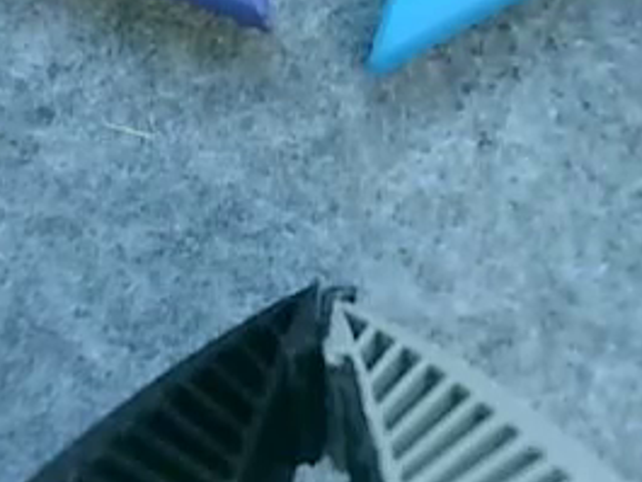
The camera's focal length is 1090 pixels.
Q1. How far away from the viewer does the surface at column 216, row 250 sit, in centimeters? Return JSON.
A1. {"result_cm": 13.6}

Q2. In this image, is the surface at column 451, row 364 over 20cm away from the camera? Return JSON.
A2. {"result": false}

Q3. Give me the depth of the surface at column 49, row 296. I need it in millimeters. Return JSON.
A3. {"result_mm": 138}

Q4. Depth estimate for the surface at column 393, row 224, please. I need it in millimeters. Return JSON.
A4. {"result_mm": 133}

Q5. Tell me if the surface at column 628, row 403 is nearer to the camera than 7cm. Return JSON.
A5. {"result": false}

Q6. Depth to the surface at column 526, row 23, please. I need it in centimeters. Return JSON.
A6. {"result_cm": 13.1}

